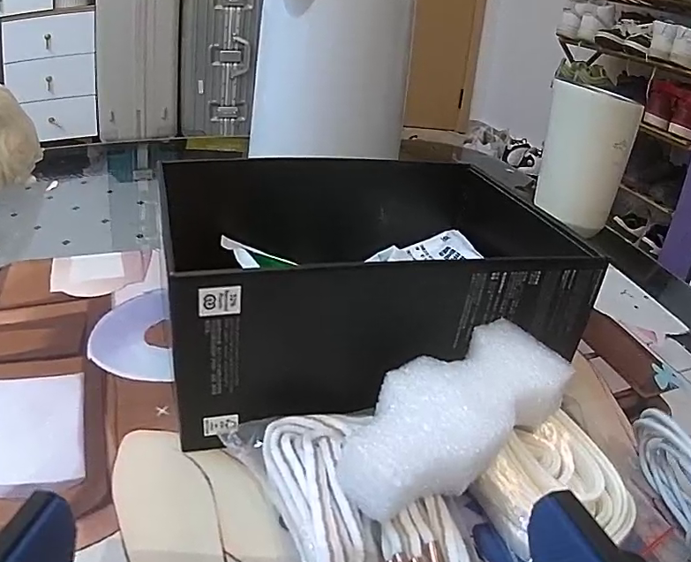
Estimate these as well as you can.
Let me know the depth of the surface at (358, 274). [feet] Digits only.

0.6

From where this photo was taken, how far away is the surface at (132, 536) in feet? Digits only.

0.5

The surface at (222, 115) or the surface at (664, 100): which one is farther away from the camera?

surface at (222, 115)

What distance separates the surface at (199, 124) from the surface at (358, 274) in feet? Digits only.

6.3

